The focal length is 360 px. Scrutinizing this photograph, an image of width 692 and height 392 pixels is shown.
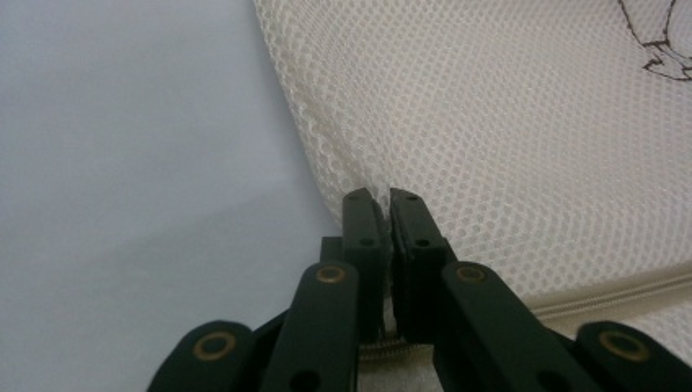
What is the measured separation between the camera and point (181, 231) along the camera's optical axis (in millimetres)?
119

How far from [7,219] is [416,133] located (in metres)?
0.143

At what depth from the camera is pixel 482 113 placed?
0.529 feet

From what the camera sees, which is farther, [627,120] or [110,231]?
[627,120]

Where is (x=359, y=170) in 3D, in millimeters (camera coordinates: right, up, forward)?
(4, 8, 114)

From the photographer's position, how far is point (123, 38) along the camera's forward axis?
0.133m

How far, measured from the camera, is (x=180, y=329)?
0.367ft

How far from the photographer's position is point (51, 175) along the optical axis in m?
0.114

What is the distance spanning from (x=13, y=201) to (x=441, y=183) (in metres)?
0.144

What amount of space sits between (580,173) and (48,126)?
212 millimetres

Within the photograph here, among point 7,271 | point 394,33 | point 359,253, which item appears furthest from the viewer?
point 394,33

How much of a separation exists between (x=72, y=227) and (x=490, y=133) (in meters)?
0.163

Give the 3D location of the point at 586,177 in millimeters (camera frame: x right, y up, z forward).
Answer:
(109, 9, 160)

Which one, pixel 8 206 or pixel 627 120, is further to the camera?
pixel 627 120

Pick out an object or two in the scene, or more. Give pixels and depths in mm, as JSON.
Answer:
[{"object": "fabric", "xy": [490, 123], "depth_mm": 161}]

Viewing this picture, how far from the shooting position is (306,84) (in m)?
0.121

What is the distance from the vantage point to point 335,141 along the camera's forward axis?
116mm

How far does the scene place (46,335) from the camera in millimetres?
103
